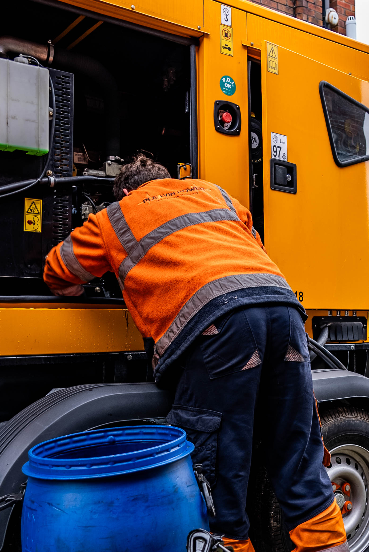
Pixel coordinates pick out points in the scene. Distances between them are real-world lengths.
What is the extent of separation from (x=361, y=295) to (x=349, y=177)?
0.63 meters

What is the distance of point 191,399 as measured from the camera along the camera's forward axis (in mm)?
2312

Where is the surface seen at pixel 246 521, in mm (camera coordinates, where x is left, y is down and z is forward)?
(-213, 850, 2274)

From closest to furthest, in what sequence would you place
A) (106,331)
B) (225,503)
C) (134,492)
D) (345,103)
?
(134,492) → (225,503) → (106,331) → (345,103)

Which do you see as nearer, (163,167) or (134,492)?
(134,492)

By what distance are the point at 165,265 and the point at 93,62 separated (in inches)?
51.7

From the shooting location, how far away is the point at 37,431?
2.18 metres

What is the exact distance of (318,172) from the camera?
3.41 meters

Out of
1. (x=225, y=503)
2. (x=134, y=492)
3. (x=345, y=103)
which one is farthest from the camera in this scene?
(x=345, y=103)

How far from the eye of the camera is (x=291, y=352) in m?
2.39

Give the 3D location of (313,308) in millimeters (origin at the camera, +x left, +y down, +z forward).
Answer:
(-650, 167, 3369)

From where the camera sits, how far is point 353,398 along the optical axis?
9.83ft

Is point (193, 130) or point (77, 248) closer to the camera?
point (77, 248)

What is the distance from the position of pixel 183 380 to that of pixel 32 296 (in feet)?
2.36

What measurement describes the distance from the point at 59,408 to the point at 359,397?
4.68ft

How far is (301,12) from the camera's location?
336 inches

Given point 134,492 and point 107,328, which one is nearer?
point 134,492

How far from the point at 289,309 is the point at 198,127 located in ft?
3.48

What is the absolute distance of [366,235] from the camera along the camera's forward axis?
3.64 m

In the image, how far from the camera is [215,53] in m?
3.11

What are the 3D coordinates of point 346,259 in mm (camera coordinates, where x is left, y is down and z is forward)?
(-856, -89, 3530)

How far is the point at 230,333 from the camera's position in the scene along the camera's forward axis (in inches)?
89.5

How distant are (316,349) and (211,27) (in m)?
1.54
